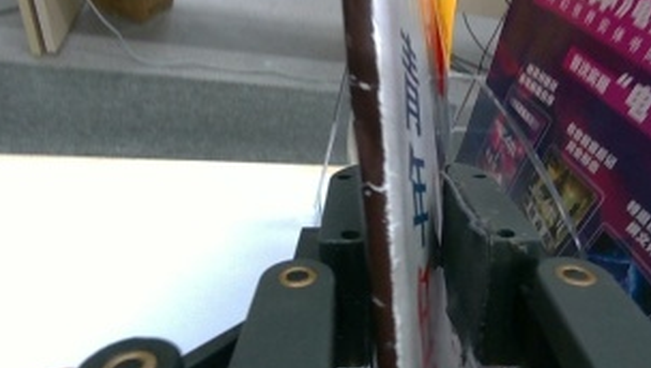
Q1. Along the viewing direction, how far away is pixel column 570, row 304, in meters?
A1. around 0.061 m

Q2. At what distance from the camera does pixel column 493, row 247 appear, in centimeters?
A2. around 7.3 cm

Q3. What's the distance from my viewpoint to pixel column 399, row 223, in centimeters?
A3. around 6.4 cm

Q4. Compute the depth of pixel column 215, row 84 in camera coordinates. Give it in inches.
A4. around 60.1 in

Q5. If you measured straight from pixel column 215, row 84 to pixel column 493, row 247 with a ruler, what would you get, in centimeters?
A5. around 153.8 cm

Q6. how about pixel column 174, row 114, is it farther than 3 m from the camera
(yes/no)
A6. no

